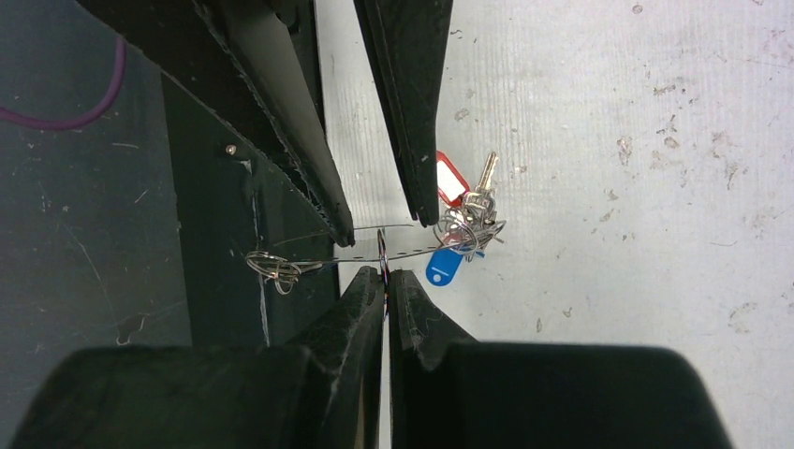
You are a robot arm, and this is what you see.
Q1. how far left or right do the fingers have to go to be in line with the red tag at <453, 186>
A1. right by 5.0 centimetres

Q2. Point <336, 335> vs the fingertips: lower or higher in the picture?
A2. lower

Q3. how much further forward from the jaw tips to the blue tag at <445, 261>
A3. 10.2 centimetres

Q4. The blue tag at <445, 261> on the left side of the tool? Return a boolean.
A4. false

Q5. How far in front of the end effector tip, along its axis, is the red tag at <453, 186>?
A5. 14.4 centimetres

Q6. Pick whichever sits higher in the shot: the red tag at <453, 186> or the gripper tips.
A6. the red tag at <453, 186>

